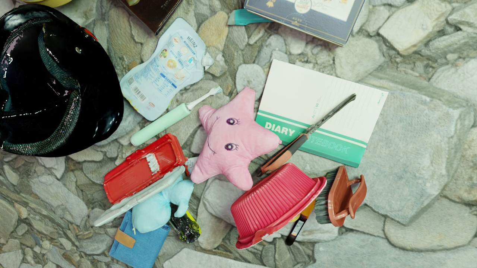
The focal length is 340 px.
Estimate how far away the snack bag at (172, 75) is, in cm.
65.9
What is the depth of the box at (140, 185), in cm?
68.5
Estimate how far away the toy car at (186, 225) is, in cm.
73.1
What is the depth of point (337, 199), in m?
0.549
